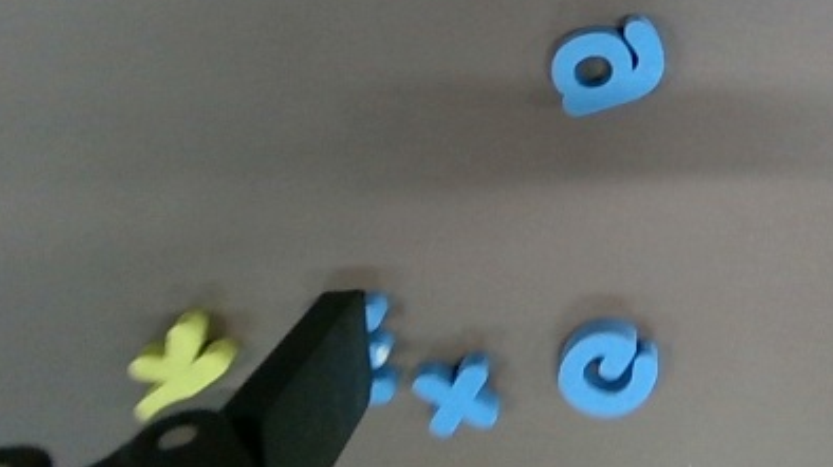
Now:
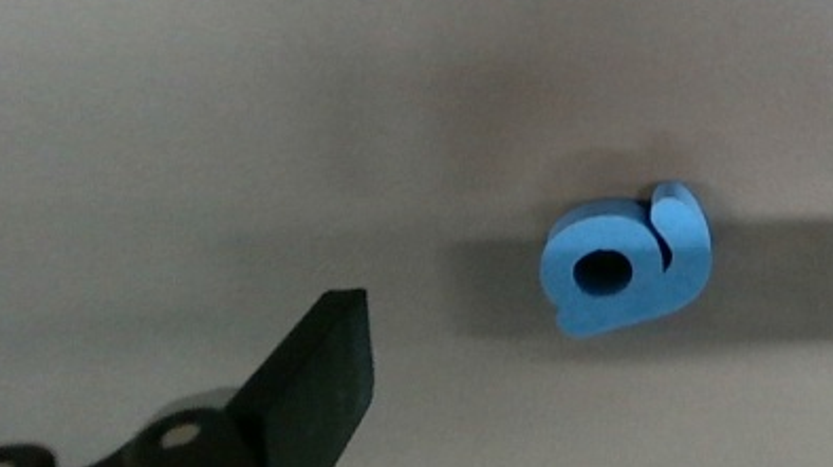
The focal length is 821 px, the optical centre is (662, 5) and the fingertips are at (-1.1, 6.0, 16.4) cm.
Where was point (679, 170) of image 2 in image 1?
[646, 7]
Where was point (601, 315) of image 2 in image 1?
[592, 101]
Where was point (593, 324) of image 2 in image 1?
[587, 107]
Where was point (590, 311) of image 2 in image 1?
[587, 97]
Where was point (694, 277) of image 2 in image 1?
[653, 73]
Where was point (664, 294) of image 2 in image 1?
[633, 86]
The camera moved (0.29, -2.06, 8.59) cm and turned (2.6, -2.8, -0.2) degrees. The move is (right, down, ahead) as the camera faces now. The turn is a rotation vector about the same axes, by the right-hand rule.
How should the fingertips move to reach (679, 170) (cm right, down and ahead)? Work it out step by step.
Same point in image 1: (646, 7)
Lens distortion: small
Corrected for the turn = (646, 7) rotated by (-2.6, 2.8, 0.2) degrees = (686, 44)
Parallax in y = 44 - 170 = -126 px
Pixels from centre = 44 - 5 = 39 px
Depth = (focal length · move down - pixels from centre · move ahead) / parallax = (821 · (-2.06) - 39 · 8.59) / (-126) = (-1691.26 - 335.01) / (-126) = -2026.27 / (-126) = 16.1 cm
Right of the camera = (x - centre x) · depth / focal length = (679 - 662) · 16.1 / 821 = 0.3 cm
Down from the camera = (y - centre y) · depth / focal length = (170 - 5) · 16.1 / 821 = 3.2 cm
From the fingertips = (right, down, depth) - fingertips = (0.3, 3.2, 16.1) - (-1.1, 6.0, 16.4) = (1.4, -2.8, -0.3) cm
Between the fingers? no
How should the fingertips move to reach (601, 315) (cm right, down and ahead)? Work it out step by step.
Same point in image 1: (592, 101)
Lens distortion: small
Corrected for the turn = (592, 101) rotated by (-2.6, 2.8, 0.2) degrees = (632, 138)
Parallax in y = 138 - 315 = -177 px
Pixels from centre = 138 - 5 = 133 px
Depth = (focal length · move down - pixels from centre · move ahead) / parallax = (821 · (-2.06) - 133 · 8.59) / (-177) = (-1691.26 - 1142.47) / (-177) = -2833.73 / (-177) = 16.0 cm
Right of the camera = (x - centre x) · depth / focal length = (601 - 662) · 16.0 / 821 = -1.2 cm
Down from the camera = (y - centre y) · depth / focal length = (315 - 5) · 16.0 / 821 = 6.0 cm
From the fingertips = (right, down, depth) - fingertips = (-1.2, 6.0, 16.0) - (-1.1, 6.0, 16.4) = (-0.1, 0.0, -0.4) cm
Between the fingers? yes
